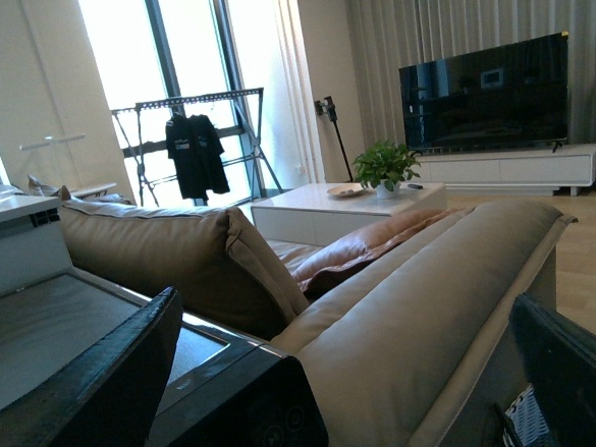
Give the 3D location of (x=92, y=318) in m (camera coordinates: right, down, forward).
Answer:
(-0.244, 0.112, 0.481)

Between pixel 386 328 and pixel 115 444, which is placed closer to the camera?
pixel 115 444

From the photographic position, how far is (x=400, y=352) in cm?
54.1

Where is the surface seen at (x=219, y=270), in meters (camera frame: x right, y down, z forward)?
(-0.136, 0.081, 0.707)

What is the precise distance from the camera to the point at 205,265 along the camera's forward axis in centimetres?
70.5

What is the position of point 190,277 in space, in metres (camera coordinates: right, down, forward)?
(-0.193, 0.097, 0.728)

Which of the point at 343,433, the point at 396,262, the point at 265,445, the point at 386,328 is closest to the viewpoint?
the point at 265,445

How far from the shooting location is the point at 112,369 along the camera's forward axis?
0.230 feet

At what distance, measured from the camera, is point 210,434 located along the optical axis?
0.875 ft

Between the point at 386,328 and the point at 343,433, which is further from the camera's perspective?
the point at 386,328

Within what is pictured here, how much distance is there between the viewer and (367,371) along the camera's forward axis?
50.5cm

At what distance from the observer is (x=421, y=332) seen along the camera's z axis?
58.0 centimetres

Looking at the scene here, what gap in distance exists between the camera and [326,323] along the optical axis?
65.7cm

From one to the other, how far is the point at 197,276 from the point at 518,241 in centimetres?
68.5

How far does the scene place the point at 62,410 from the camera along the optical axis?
61 mm

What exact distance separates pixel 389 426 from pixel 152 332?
1.491 feet

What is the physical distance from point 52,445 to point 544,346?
9.1 cm

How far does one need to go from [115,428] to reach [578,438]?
0.285ft

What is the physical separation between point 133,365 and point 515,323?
0.086 meters

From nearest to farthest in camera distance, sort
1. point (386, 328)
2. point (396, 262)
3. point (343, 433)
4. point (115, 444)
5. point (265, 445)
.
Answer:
point (115, 444) < point (265, 445) < point (343, 433) < point (386, 328) < point (396, 262)

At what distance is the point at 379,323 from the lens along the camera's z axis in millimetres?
592

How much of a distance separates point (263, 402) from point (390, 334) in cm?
31.3

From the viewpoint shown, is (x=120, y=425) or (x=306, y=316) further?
(x=306, y=316)
